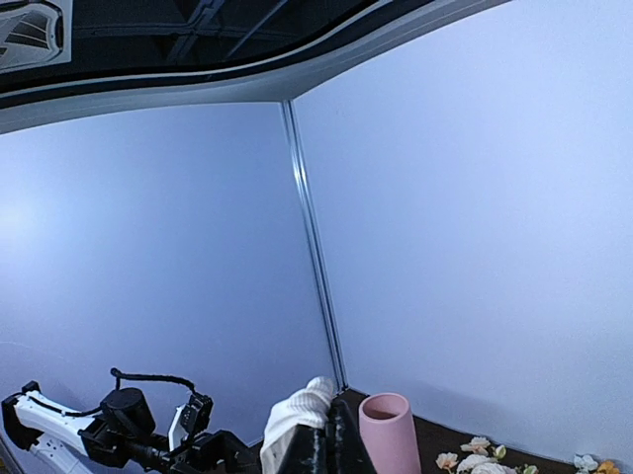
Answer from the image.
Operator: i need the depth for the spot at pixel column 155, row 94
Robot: Estimated at 2638 mm.
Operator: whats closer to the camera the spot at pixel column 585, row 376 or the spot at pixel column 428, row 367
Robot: It's the spot at pixel column 585, row 376.
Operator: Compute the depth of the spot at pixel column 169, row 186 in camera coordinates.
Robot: Maybe 744 mm.
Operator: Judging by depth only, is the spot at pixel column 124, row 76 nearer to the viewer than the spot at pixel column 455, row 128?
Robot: no
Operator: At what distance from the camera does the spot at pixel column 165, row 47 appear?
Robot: That's 2605 mm.
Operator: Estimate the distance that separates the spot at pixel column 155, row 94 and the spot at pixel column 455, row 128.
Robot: approx 2912 mm
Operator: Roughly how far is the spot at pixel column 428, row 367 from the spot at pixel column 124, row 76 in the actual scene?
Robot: That's roughly 3115 mm.
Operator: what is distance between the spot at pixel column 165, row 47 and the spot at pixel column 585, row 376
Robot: Looks like 3564 mm.
